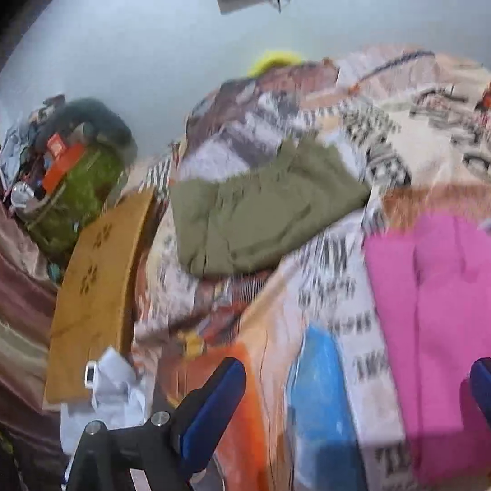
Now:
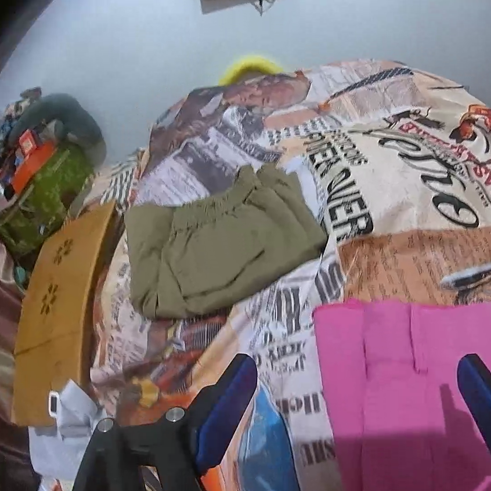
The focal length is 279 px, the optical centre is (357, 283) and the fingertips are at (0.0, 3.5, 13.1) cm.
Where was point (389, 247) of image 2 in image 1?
[427, 198]
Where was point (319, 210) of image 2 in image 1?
[359, 172]
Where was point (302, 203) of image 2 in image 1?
[342, 167]
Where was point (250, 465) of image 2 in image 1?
[298, 391]
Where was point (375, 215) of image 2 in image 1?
[412, 170]
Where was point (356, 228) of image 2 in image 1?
[395, 181]
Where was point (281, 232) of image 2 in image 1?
[326, 189]
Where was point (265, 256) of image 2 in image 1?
[311, 210]
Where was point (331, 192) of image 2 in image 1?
[370, 154]
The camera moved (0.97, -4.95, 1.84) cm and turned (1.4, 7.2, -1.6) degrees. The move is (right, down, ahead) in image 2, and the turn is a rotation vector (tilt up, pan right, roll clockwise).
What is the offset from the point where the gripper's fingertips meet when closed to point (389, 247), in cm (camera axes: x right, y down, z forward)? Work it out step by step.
In image 1: (427, 198)
Lens distortion: too large to triangulate
Depth ≈ 29.2 cm
Right of the camera = (x - centre x) × depth / focal length = (389 - 357) × 29.2 / 279 = 3.3 cm
Down from the camera = (y - centre y) × depth / focal length = (247 - 283) × 29.2 / 279 = -3.8 cm
Offset = (right, down, depth) - fingertips = (3.3, -3.8, 29.2) - (0.0, 3.5, 13.1) = (3.3, -7.3, 16.1) cm
Would closing now pinch that exact spot? no
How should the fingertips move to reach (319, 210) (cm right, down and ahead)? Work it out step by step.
In image 1: (359, 172)
Lens distortion: too large to triangulate
Depth ≈ 33.1 cm
Right of the camera ≈ -4.7 cm
Down from the camera ≈ -8.8 cm
Offset = (right, down, depth) - fingertips = (-4.7, -8.8, 33.1) - (0.0, 3.5, 13.1) = (-4.7, -12.3, 20.0) cm
Would closing now pinch that exact spot? no
